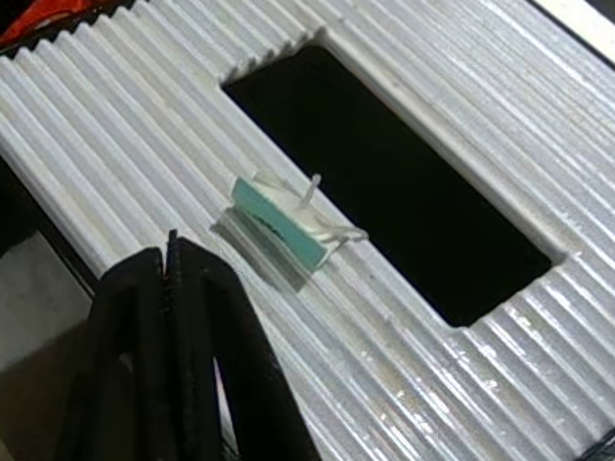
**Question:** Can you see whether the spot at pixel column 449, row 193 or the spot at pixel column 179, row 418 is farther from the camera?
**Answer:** the spot at pixel column 449, row 193

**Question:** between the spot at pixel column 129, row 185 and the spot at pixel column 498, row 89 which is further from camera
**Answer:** The spot at pixel column 498, row 89 is further away.

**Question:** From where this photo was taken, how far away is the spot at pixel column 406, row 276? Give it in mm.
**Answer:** Estimated at 176 mm.

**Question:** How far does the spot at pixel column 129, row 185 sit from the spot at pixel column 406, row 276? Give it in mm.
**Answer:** Just about 56 mm.

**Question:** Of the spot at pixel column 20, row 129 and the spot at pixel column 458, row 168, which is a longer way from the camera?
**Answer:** It's the spot at pixel column 458, row 168.

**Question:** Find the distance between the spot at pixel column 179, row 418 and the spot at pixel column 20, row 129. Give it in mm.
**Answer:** Approximately 91 mm.

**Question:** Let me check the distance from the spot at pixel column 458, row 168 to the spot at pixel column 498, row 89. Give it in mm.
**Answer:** They're about 22 mm apart.

